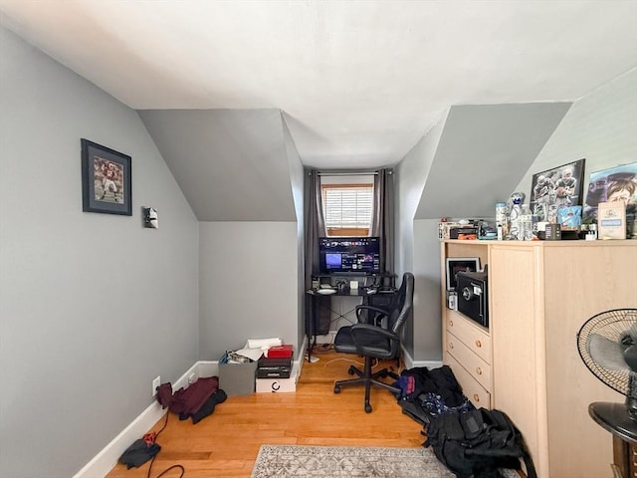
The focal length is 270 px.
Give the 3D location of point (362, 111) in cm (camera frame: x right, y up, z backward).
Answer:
(32, 93, -195)

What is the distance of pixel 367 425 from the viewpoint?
6.61ft

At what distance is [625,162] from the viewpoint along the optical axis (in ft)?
5.13

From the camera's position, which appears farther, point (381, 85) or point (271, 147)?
point (271, 147)

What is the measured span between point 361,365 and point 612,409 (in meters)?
2.12

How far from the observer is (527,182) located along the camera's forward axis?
2328 millimetres

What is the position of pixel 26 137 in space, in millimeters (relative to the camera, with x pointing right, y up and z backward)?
(-1351, 467, -1236)

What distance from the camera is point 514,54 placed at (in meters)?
1.35

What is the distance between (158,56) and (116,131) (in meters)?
0.70

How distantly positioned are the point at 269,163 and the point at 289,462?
2.13 meters

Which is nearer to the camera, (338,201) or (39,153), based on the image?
(39,153)

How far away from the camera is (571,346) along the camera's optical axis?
1434mm

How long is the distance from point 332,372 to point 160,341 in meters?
1.67

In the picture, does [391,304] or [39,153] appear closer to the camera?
[39,153]

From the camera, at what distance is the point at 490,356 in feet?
6.10

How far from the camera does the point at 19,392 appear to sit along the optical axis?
1.20 m

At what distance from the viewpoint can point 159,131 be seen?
204cm

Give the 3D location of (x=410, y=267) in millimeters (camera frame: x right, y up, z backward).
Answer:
(980, -302, -2846)

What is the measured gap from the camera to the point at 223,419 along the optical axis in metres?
2.10

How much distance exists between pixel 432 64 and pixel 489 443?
2156 mm

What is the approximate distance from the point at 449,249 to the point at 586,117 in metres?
1.34

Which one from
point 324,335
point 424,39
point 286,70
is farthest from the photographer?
point 324,335

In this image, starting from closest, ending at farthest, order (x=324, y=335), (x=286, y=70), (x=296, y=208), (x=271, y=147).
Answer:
(x=286, y=70), (x=271, y=147), (x=296, y=208), (x=324, y=335)
